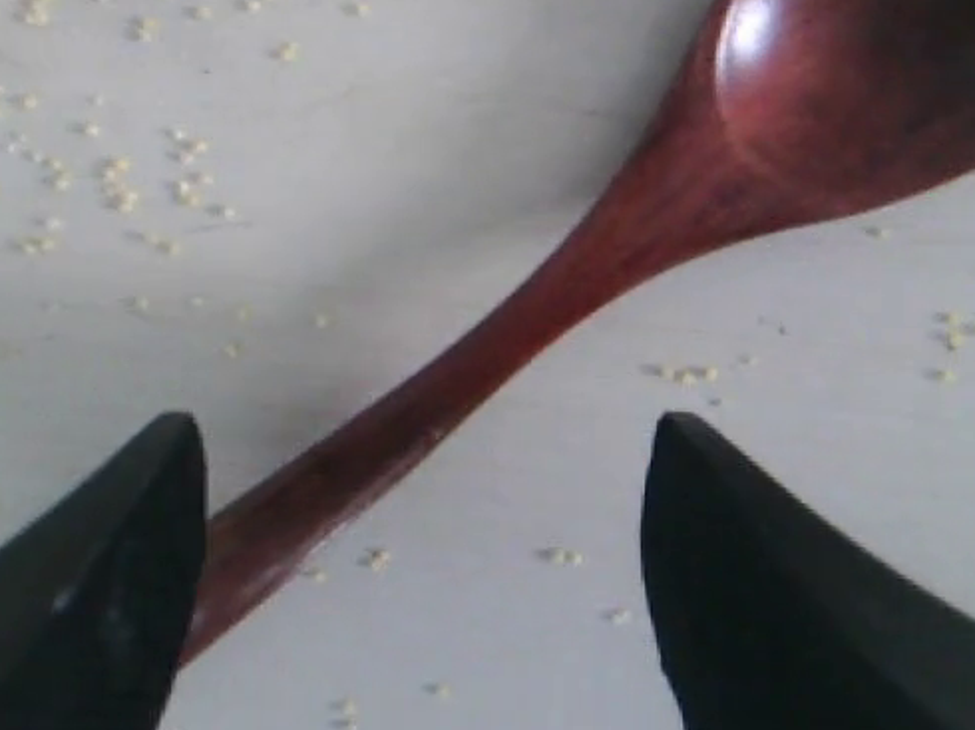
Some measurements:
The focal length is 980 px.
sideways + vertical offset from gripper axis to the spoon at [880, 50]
right by 0.057 meters / up by 0.049 meters
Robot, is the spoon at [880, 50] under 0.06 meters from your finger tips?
no
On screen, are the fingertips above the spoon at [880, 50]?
no
